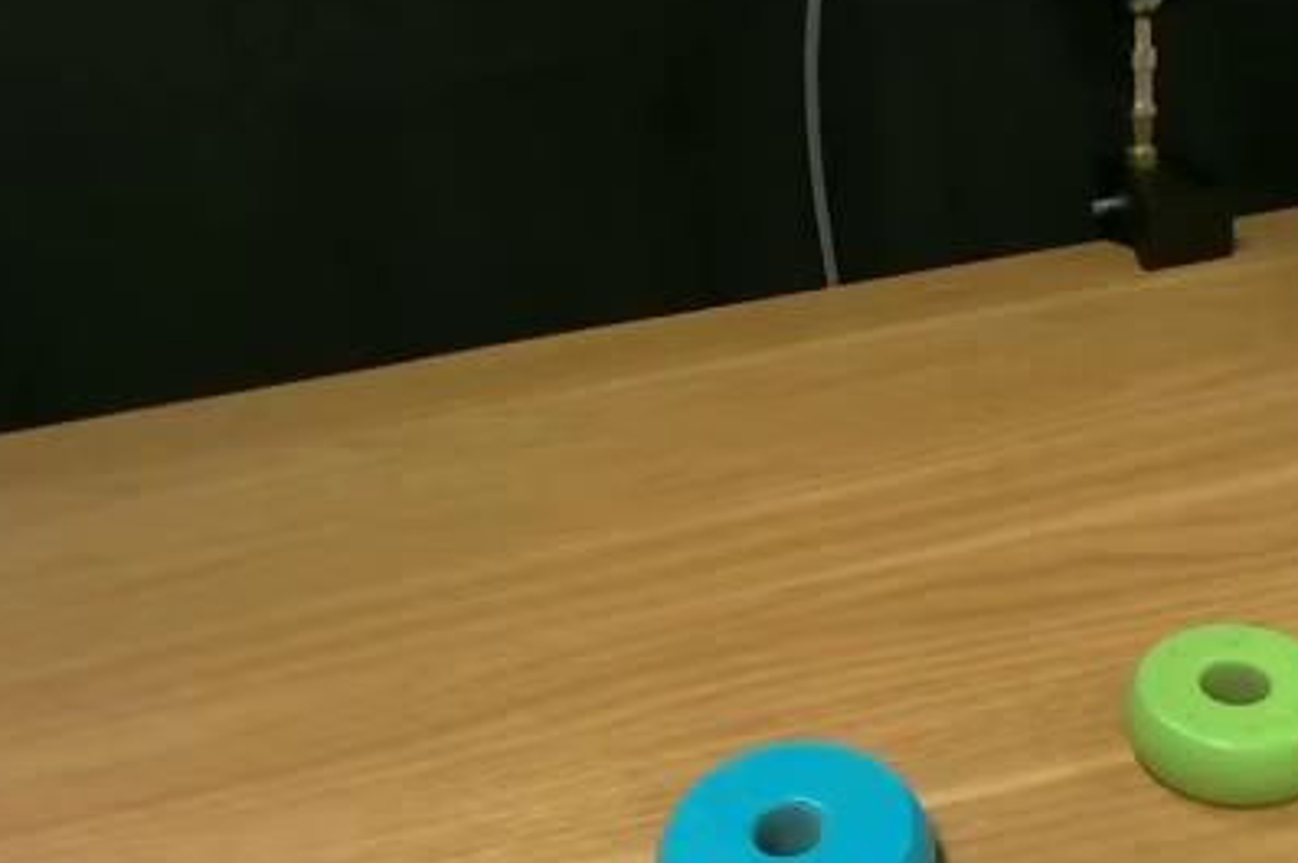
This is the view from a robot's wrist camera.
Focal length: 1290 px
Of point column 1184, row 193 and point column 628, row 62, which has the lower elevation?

point column 1184, row 193

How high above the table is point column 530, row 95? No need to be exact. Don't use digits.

ninety-two millimetres

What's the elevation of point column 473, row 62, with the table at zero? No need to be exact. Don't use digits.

one hundred twelve millimetres

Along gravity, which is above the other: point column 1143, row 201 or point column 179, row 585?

point column 1143, row 201

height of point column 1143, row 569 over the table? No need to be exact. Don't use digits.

zero millimetres

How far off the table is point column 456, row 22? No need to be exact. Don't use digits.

one hundred thirty-two millimetres

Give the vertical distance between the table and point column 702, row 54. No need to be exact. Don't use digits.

ninety-nine millimetres

